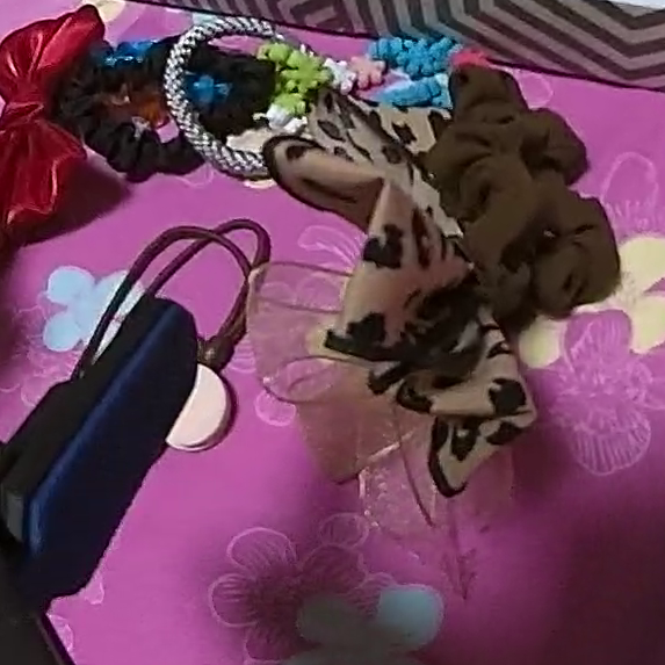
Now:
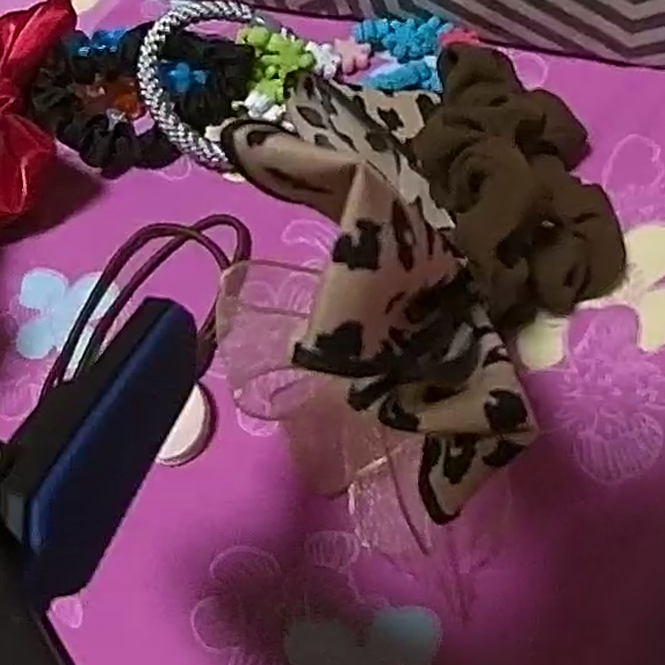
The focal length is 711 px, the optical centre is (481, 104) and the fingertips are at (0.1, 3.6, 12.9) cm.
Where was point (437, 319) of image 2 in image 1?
[447, 317]
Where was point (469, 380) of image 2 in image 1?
[475, 370]
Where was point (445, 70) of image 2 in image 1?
[456, 89]
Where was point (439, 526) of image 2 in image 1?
[445, 500]
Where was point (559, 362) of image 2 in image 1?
[557, 361]
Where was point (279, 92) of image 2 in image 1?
[299, 105]
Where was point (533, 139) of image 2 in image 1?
[537, 155]
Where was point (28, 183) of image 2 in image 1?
[57, 185]
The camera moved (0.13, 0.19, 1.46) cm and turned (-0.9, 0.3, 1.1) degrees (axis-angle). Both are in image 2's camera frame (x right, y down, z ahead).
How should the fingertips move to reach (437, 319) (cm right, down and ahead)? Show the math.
In image 1: (447, 317)
Lens distortion: small
With the camera's turn undone = (447, 317) rotated by (0.9, -0.3, -1.1) degrees = (447, 306)
Parallax in y = 306 - 319 = -13 px
Pixels from centre = 306 - 104 = 202 px
Depth = (focal length * move down - pixels from centre * move ahead) / parallax = (711 * 0.19 - 202 * 1.46) / (-13) = (135.09 - 294.92) / (-13) = -159.83 / (-13) = 12.3 cm
Right of the camera ≈ -0.8 cm
Down from the camera ≈ 3.9 cm
From the fingertips = (right, down, depth) - fingertips = (-0.8, 3.9, 12.3) - (0.1, 3.6, 12.9) = (-0.9, 0.3, -0.6) cm
Is that point where the fingertips would close? yes
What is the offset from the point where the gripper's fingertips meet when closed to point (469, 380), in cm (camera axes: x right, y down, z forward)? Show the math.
In image 1: (475, 370)
Lens distortion: too large to triangulate
Depth by eye ≈ 12.5 cm
Right of the camera ≈ -0.2 cm
Down from the camera ≈ 5.1 cm
From the fingertips = (right, down, depth) - fingertips = (-0.2, 5.1, 12.5) - (0.1, 3.6, 12.9) = (-0.3, 1.5, -0.4) cm
Is that point where the fingertips would close? maybe
